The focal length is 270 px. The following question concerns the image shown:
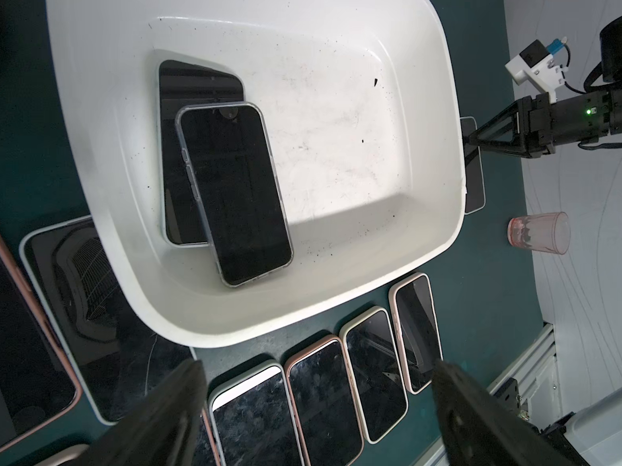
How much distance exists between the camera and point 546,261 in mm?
579

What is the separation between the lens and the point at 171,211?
0.223 metres

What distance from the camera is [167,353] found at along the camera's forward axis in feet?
0.755

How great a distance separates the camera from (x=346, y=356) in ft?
1.027

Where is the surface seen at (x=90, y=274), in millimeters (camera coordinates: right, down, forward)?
(-164, 29, 207)

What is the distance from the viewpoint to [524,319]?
549 mm

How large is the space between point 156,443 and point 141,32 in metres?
0.269

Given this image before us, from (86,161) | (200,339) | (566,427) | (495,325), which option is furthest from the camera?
(495,325)

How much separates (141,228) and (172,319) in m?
0.080

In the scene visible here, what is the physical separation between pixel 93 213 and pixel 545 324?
0.826 meters

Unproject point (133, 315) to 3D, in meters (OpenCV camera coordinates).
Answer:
(-0.140, 0.061, 0.219)

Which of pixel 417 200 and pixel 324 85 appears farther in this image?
pixel 417 200

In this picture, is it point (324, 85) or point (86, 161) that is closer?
point (86, 161)

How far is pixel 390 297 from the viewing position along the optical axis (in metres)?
0.355

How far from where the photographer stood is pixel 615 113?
0.286 meters

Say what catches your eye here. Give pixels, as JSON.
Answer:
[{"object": "clear case", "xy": [233, 194]}]

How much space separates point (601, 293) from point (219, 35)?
783 millimetres

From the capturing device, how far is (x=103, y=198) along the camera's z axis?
0.495 feet
